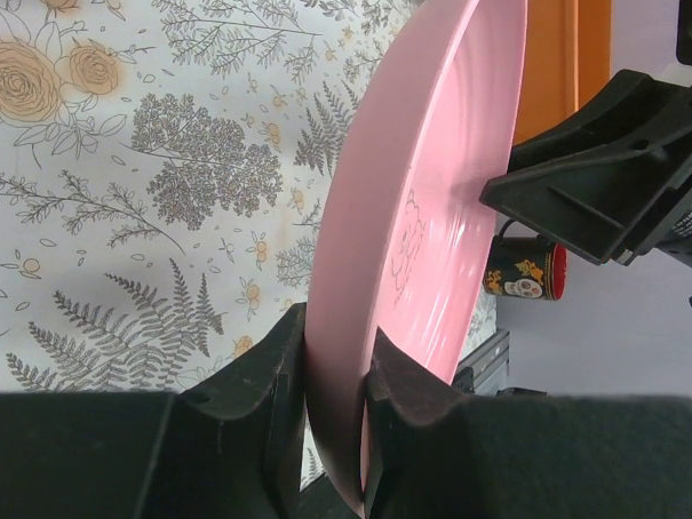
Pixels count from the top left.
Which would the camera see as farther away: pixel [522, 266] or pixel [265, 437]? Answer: pixel [522, 266]
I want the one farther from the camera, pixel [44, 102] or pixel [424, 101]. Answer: pixel [44, 102]
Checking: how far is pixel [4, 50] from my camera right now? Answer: 0.215 metres
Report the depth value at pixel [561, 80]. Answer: 0.507 metres
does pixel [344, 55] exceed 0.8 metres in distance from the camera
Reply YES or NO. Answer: NO
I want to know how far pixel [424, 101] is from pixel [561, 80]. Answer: 0.503 metres
